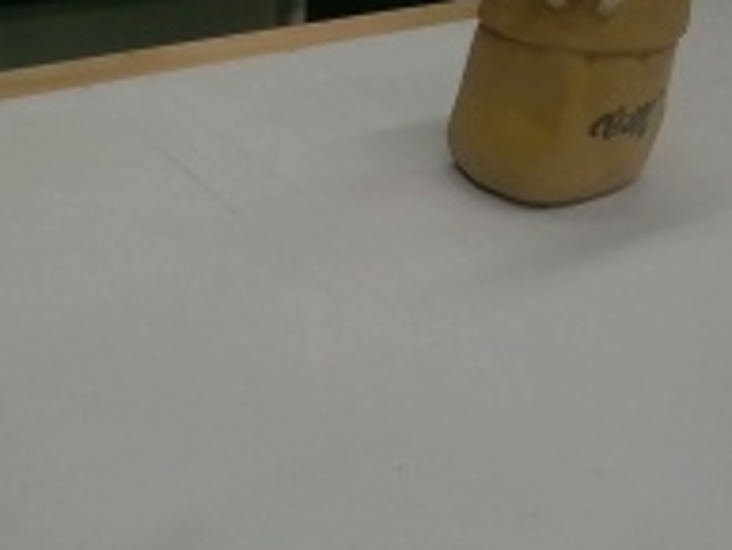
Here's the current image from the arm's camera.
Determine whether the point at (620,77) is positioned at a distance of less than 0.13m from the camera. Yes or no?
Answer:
No
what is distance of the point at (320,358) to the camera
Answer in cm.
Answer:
23.7cm
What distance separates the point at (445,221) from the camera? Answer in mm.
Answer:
312mm
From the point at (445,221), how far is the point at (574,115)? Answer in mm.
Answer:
59mm
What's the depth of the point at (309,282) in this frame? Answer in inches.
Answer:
10.6in
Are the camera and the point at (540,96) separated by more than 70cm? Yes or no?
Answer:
No
